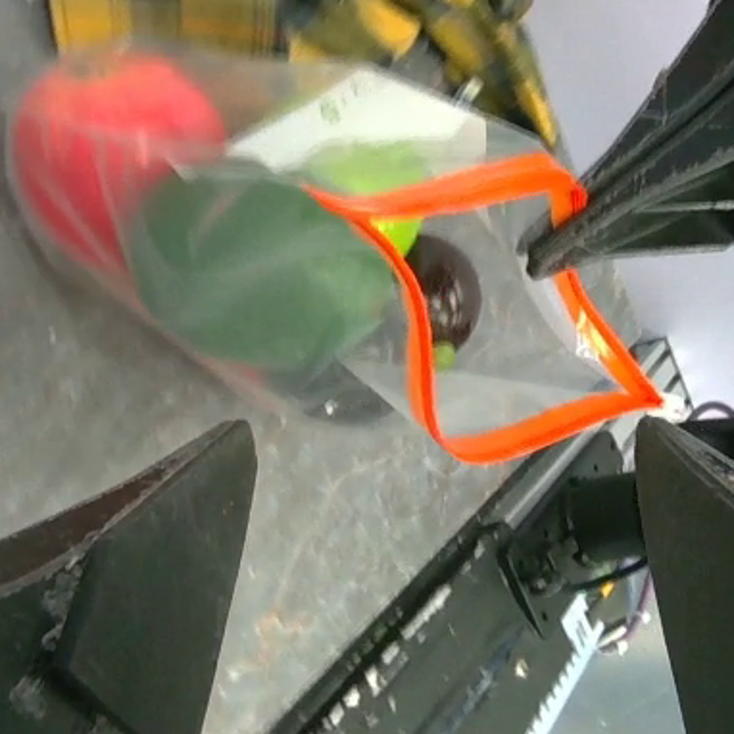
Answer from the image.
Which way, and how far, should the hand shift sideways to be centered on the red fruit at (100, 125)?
4.4 inches left.

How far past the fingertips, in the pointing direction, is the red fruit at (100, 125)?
Approx. 5.1 inches.

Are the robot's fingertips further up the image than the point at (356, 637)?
Yes.

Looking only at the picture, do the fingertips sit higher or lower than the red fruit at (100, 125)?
Lower.

